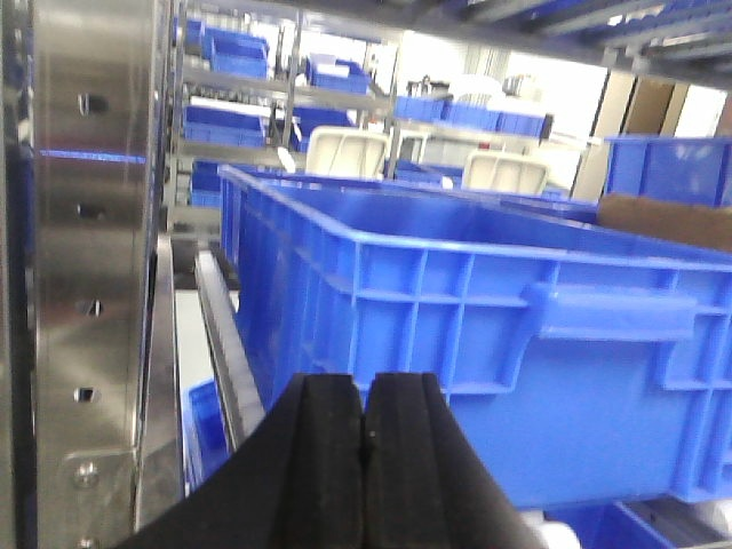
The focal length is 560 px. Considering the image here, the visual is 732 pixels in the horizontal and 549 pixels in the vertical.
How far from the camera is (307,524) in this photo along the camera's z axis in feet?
0.243

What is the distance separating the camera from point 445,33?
40.52 inches

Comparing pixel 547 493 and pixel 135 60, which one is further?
pixel 547 493

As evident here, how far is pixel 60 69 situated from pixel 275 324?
228 millimetres

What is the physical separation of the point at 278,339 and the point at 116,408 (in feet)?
0.391

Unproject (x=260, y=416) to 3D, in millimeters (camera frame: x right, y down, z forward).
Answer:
(-65, 118, 399)

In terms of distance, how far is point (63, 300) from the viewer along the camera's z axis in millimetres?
272

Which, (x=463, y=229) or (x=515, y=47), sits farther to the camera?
(x=515, y=47)

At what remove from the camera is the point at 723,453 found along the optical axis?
39.0cm

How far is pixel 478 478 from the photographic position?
80 millimetres

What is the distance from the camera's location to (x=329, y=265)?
32.0cm

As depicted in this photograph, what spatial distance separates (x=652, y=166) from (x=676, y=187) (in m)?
0.063

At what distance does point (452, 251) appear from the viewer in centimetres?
29.1

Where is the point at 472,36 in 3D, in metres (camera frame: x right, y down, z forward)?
(0.225, -0.396, 1.055)

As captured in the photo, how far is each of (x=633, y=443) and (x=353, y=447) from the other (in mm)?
352

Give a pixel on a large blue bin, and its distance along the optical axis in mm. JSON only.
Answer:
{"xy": [515, 332], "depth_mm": 314}

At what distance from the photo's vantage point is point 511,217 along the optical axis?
0.695 meters

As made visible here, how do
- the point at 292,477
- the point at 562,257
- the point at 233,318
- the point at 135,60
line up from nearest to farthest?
the point at 292,477 → the point at 135,60 → the point at 562,257 → the point at 233,318
